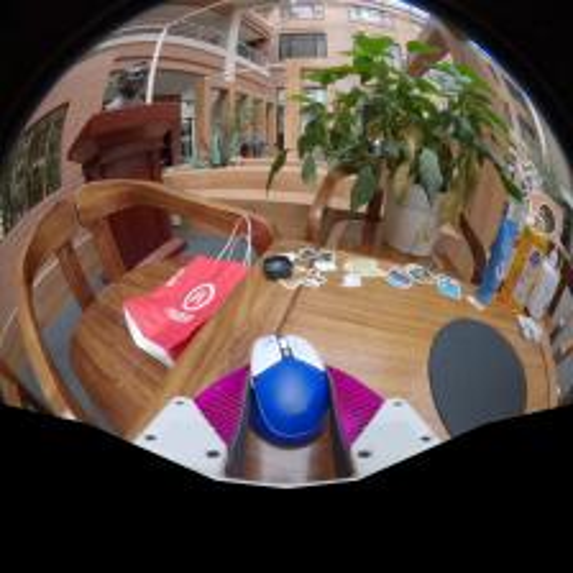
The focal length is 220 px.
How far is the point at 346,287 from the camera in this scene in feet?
1.009

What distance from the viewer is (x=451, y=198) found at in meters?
0.525

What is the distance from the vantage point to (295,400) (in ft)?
0.409

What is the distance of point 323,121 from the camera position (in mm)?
659

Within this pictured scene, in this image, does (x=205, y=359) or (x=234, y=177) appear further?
(x=234, y=177)

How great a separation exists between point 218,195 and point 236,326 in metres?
1.499

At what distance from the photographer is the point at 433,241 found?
68.4cm

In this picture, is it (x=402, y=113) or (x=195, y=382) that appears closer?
(x=195, y=382)

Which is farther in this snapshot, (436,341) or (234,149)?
(234,149)

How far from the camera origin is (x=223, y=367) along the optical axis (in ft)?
0.660

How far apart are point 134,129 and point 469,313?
4.730 feet

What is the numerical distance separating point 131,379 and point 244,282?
12.16 inches

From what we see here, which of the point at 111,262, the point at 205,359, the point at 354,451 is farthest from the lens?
the point at 111,262

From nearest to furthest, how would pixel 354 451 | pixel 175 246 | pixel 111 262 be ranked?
1. pixel 354 451
2. pixel 111 262
3. pixel 175 246

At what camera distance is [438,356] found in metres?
0.204

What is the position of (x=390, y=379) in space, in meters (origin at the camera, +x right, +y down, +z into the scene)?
(0.102, 0.093, 0.191)

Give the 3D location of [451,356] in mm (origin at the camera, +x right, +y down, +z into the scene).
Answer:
(196, 85, 201)

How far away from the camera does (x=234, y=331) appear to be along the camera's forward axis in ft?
0.782

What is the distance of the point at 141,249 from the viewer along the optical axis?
1191 millimetres

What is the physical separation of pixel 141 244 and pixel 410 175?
1443mm

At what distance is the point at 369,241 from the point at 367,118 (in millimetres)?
466

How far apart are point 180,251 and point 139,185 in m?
0.921

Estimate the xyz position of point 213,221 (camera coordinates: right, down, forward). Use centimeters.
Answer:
(-20.5, -18.1, 58.6)
